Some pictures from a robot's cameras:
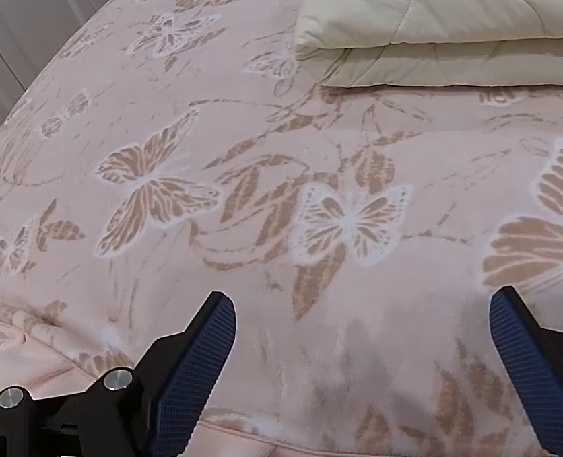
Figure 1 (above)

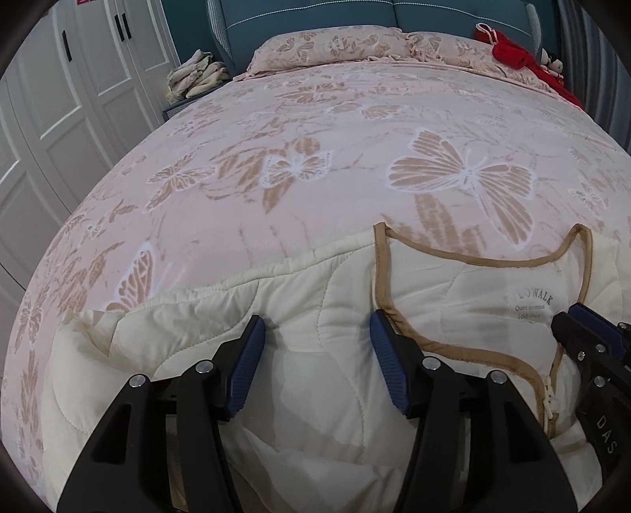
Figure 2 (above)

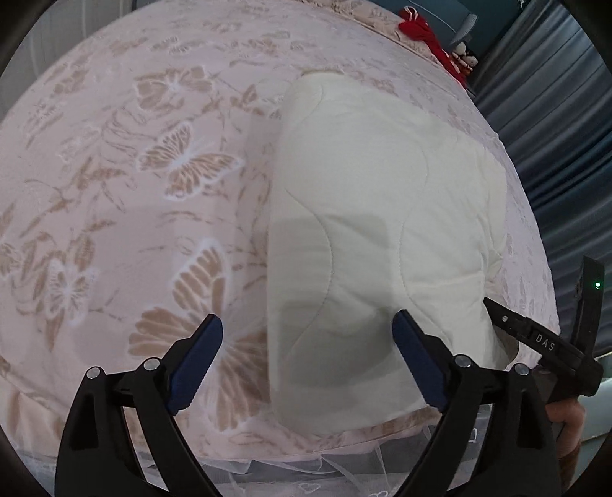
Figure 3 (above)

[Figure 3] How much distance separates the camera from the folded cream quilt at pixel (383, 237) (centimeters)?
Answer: 13.6 cm
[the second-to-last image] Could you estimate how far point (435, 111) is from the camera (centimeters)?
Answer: 26.5 cm
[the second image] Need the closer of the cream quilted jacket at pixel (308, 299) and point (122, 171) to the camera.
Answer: the cream quilted jacket at pixel (308, 299)
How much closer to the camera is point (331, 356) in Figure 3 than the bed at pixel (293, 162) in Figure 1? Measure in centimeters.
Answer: 15.6 cm
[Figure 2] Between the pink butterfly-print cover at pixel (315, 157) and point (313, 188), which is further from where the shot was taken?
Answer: the pink butterfly-print cover at pixel (315, 157)
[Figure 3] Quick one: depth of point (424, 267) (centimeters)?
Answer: 13.9 cm
